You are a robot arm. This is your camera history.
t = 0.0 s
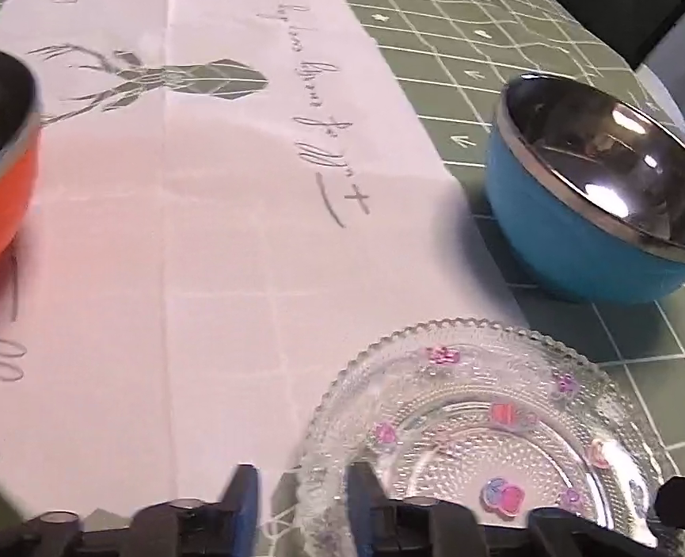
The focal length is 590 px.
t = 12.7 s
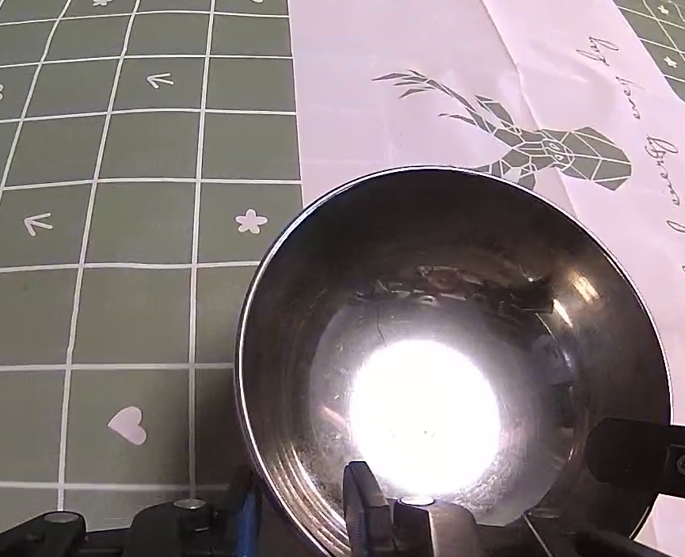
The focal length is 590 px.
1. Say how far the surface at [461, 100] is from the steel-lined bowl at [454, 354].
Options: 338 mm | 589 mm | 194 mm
194 mm
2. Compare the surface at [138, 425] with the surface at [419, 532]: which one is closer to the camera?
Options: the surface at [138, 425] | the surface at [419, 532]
the surface at [419, 532]
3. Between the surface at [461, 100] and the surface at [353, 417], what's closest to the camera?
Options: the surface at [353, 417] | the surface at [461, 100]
the surface at [353, 417]
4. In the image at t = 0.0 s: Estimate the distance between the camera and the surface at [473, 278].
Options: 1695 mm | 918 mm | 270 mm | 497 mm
270 mm
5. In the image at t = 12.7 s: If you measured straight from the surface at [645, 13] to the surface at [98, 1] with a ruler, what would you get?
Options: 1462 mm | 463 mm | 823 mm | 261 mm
463 mm
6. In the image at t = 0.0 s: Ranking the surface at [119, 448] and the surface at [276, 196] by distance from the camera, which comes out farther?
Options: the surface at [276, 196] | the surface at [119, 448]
the surface at [276, 196]
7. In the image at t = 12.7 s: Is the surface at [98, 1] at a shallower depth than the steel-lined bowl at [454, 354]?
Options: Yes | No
No
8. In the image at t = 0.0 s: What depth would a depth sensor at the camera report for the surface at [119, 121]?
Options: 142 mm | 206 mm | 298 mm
298 mm
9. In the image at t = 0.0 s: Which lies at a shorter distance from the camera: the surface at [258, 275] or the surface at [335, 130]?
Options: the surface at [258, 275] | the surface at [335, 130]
the surface at [258, 275]
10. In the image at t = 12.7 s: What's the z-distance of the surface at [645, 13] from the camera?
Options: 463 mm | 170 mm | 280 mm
463 mm
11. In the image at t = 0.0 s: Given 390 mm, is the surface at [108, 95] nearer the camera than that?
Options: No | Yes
Yes
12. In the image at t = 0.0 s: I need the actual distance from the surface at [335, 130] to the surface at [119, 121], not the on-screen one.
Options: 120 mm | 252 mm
120 mm
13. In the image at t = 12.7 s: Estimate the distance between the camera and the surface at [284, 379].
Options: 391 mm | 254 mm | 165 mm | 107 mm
165 mm
